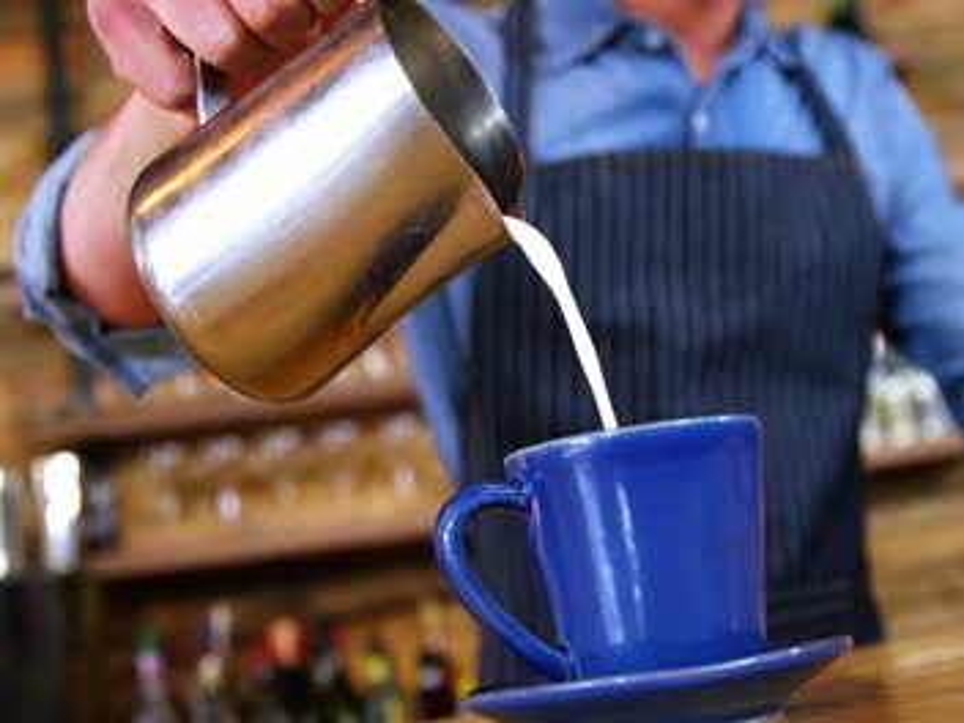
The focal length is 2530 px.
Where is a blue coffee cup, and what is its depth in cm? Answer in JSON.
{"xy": [628, 546], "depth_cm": 87.5}
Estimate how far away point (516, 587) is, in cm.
131.2
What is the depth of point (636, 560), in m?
0.874
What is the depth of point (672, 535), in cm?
87.6
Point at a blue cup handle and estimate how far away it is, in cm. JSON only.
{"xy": [477, 590], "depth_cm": 89.6}
